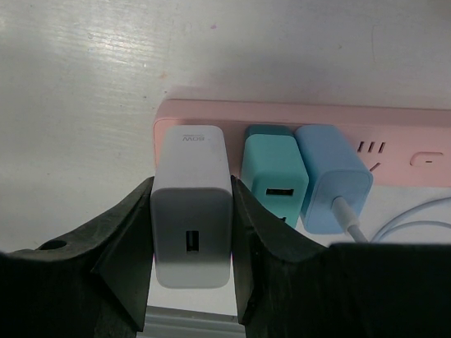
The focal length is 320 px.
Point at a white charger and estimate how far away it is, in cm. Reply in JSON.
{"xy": [192, 200], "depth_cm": 11.8}
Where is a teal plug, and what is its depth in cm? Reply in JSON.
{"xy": [274, 175], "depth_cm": 15.3}
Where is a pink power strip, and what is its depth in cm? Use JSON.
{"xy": [407, 146], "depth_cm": 19.1}
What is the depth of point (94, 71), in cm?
19.4
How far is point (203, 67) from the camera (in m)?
0.192
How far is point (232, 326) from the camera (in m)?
0.347
